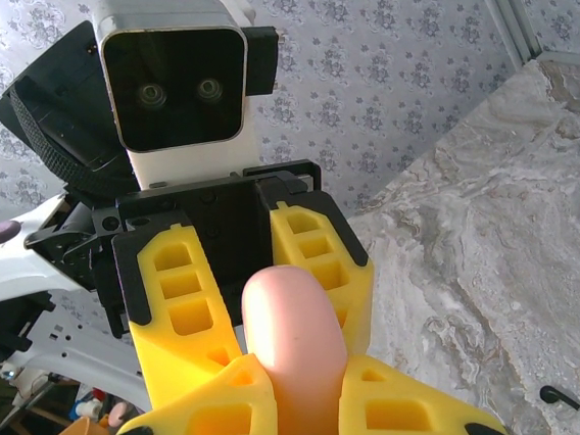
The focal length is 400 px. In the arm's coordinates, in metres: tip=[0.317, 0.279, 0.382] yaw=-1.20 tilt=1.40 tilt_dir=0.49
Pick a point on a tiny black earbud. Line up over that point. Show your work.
Tiny black earbud: pixel (549, 394)
Where the gripper would land: (307, 379)
Offset right in the image ≈ 0.028 m
Offset up in the image ≈ 0.144 m, ignoring height (the point only appears below the landing spot because of the viewpoint)
Image right, in the arm's axes = (cos(yaw), sin(yaw)) = (cos(-1.20), sin(-1.20)) = (0.362, -0.932)
Image up, in the arm's axes = (-sin(yaw), cos(yaw)) = (0.932, 0.362)
Move = offset right × image right + offset up × image up = 0.028 × (0.362, -0.932) + 0.144 × (0.932, 0.362) = (0.144, 0.026) m
Target = tip + move = (0.317, 0.279) + (0.144, 0.026) = (0.461, 0.305) m
Length of the move = √(0.144² + 0.026²) = 0.146 m
Lined up before moving (within 0.02 m)? 0.146 ≥ 0.02, so no
